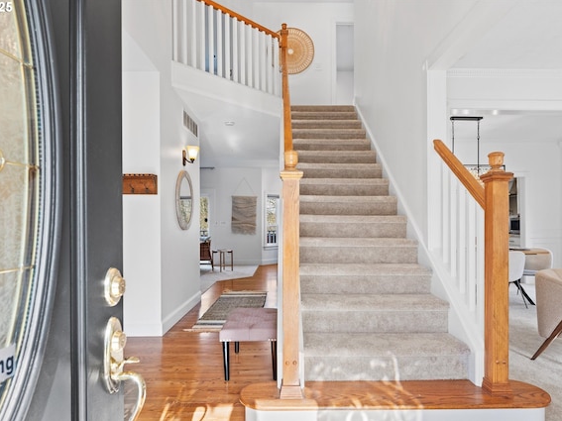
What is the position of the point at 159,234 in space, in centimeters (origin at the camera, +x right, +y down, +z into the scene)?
(-121, 24, 360)

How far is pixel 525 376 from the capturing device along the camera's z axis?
8.92ft

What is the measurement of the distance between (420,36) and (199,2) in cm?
277

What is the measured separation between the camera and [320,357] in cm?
222

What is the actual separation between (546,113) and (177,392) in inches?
157

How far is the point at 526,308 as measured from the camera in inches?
188

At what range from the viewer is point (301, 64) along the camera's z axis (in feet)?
24.2

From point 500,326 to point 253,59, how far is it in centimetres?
465

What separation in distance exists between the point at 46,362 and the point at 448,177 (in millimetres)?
2711

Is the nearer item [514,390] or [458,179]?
[514,390]

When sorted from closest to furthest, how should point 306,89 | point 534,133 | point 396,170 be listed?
1. point 396,170
2. point 534,133
3. point 306,89

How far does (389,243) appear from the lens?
312 cm

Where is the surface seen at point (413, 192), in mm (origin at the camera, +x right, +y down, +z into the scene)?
(1179, -158, 3211)

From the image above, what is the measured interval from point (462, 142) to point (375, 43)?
3.15 m

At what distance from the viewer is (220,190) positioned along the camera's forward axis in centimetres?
953

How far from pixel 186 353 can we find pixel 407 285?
6.44ft

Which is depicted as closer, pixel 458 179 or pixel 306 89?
pixel 458 179

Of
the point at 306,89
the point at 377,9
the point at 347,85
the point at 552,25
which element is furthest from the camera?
the point at 347,85

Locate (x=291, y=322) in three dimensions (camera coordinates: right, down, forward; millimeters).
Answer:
(61, 623, 2019)

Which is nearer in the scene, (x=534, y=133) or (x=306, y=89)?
(x=534, y=133)

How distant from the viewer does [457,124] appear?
553cm

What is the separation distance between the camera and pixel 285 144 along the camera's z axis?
9.00 ft

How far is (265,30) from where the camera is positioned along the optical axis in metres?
4.86
